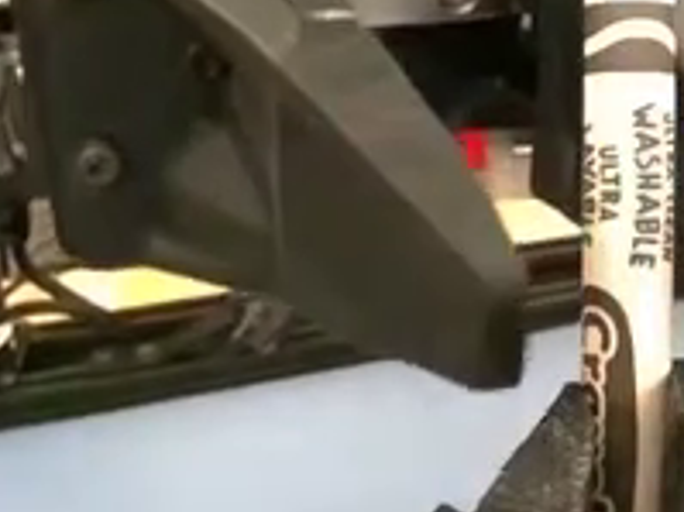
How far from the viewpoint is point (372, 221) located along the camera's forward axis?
0.336ft

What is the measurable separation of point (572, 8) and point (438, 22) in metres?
0.023

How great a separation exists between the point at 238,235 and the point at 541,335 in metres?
0.447

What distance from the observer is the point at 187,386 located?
553 millimetres

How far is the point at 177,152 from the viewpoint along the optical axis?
0.143 meters

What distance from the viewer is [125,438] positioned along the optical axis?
527 mm

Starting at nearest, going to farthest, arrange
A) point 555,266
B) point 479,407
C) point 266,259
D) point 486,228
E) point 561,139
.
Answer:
point 486,228, point 266,259, point 561,139, point 479,407, point 555,266

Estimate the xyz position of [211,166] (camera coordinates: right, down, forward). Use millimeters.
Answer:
(-15, -11, 138)

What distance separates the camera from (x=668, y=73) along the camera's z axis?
0.097 metres

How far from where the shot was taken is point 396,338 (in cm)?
10.5

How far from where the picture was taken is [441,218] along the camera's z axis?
0.095 m

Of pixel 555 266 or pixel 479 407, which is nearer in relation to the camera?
pixel 479 407

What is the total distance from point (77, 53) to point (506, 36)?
0.068m

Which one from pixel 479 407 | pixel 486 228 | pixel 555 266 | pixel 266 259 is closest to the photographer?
pixel 486 228

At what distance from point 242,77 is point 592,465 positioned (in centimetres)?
6.3

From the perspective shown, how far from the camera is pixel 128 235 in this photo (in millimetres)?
148

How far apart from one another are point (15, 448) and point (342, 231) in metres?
0.456

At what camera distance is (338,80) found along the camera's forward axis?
10.7cm

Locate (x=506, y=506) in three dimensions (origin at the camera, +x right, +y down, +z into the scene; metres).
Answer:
(0.011, 0.017, 0.073)

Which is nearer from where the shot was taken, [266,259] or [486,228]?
[486,228]

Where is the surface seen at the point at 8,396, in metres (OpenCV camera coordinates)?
(-0.153, 0.065, 0.544)
